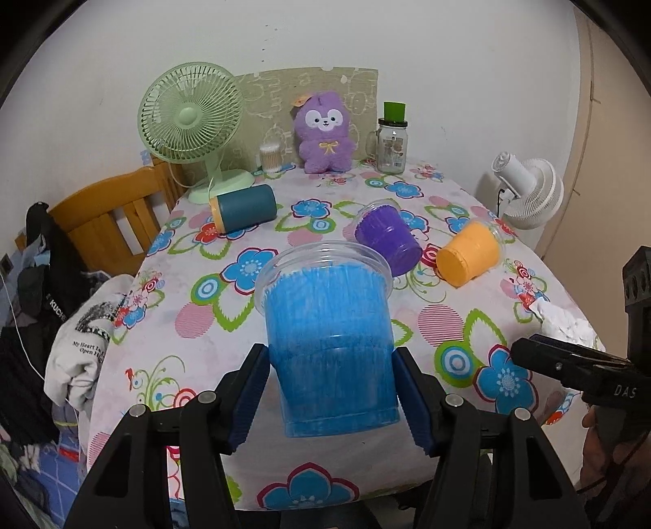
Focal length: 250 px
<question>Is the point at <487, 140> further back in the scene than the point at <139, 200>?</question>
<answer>Yes.</answer>
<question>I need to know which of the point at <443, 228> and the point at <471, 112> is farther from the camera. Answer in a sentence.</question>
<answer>In this photo, of the point at <443, 228> and the point at <471, 112>, the more distant one is the point at <471, 112>.</answer>
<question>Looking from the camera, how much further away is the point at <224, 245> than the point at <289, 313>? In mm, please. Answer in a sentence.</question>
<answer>How much farther the point at <224, 245> is than the point at <289, 313> from the camera: 277 mm.</answer>
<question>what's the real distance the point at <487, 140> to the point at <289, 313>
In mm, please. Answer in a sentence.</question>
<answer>The direct distance between the point at <487, 140> and the point at <289, 313> works out to 976 mm.</answer>
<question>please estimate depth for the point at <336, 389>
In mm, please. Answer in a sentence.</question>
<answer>The z-distance from the camera to the point at <336, 389> is 88 mm.</answer>
